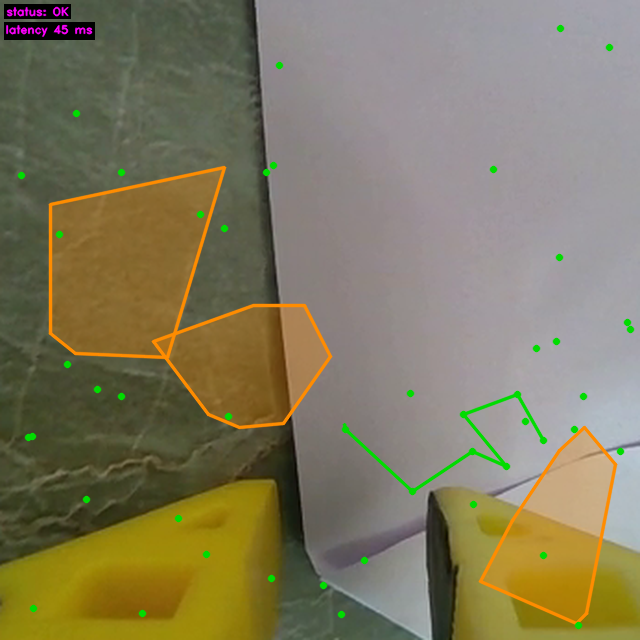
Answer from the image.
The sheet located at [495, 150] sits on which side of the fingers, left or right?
right
